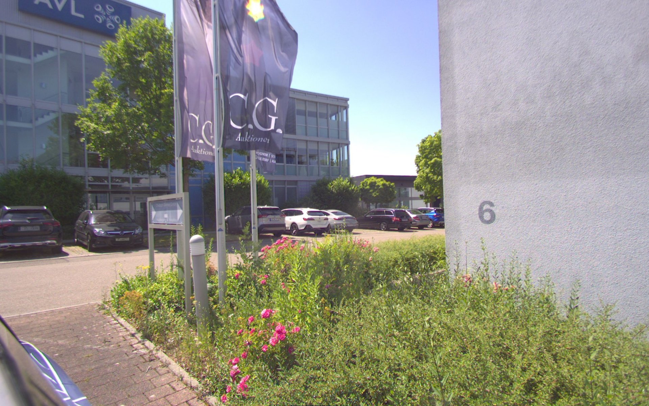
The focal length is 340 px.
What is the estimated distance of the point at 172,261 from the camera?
10.3m

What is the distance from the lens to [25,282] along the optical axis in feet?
24.4

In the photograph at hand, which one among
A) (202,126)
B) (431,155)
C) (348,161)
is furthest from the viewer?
(348,161)

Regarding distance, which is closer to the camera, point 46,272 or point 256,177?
point 256,177

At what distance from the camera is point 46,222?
11.1m

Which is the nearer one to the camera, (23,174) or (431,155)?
(23,174)

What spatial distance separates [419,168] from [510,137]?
2929cm

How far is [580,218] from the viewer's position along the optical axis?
15.9ft

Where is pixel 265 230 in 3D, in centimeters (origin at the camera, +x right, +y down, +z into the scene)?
(-264, 139, 1657)

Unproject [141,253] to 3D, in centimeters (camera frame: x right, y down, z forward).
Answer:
(-626, 178, 1188)

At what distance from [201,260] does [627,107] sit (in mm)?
10192

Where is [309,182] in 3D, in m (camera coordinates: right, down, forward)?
(-0.95, -1.72, 30.66)

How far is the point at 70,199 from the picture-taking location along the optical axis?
16.6 meters

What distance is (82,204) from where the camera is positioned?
57.4 feet

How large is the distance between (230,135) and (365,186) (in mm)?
31534

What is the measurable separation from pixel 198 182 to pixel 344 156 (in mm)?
14436

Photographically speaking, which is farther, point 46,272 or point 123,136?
point 123,136

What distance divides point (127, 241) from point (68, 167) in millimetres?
11231

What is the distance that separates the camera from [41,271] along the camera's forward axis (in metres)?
8.73

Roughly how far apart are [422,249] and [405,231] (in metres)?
13.8

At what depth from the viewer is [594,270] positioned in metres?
4.71

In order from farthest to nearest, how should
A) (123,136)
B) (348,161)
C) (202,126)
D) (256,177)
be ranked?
(348,161)
(123,136)
(256,177)
(202,126)

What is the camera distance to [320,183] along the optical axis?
27.9m
